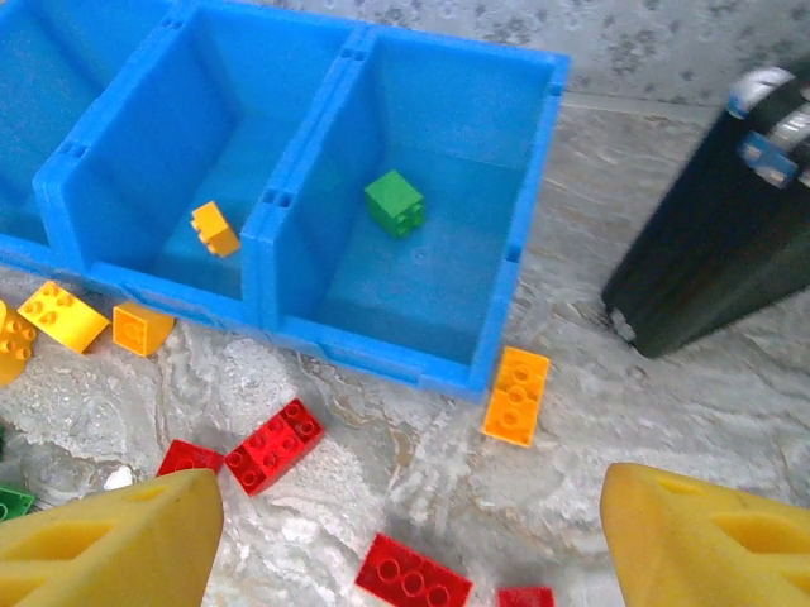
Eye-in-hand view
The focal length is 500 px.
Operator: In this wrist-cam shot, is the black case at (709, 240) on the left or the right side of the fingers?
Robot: Right
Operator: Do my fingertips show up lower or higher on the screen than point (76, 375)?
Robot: Lower
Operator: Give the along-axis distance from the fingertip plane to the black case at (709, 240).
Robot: Approximately 16 cm
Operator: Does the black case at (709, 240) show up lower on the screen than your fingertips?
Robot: No
